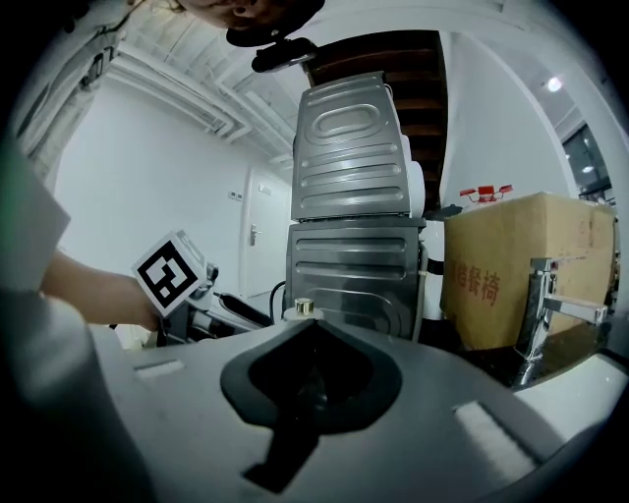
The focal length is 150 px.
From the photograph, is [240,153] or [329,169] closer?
[329,169]

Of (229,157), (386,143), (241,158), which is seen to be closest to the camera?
(386,143)

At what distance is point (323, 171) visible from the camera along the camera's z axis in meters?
0.558

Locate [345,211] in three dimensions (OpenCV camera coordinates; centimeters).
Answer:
(9.7, -13.1, 52.2)

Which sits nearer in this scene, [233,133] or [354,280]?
[354,280]

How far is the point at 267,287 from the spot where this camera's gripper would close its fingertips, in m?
2.517

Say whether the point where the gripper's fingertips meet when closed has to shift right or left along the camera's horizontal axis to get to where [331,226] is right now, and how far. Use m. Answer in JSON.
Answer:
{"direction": "right", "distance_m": 0.055}

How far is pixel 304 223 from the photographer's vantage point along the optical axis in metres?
0.585

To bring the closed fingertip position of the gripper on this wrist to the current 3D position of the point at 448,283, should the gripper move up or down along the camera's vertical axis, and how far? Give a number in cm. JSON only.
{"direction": "down", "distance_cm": 11.2}

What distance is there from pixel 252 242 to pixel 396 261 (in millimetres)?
2077

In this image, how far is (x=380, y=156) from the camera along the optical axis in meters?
0.471

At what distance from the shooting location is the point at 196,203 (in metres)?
1.342

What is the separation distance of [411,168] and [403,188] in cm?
10.6

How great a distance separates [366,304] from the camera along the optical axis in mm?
486

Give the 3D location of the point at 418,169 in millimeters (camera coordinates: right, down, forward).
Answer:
(375, -297, 461)

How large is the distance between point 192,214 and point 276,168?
5.669 ft

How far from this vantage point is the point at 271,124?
4.866ft

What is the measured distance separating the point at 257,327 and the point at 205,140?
7.285ft

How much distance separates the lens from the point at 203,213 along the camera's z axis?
144.2 centimetres

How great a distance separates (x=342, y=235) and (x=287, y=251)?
0.240m

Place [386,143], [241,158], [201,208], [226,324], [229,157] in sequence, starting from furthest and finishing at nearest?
1. [241,158]
2. [229,157]
3. [201,208]
4. [386,143]
5. [226,324]

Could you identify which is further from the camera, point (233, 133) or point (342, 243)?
point (233, 133)

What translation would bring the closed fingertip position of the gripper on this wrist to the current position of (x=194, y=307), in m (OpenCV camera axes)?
(-0.131, 0.013, 0.023)

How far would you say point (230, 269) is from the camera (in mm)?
1791

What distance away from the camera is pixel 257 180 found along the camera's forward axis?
2141 mm

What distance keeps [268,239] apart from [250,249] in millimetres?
417

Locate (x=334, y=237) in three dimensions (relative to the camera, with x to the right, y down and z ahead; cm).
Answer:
(5.8, -4.0, 53.6)
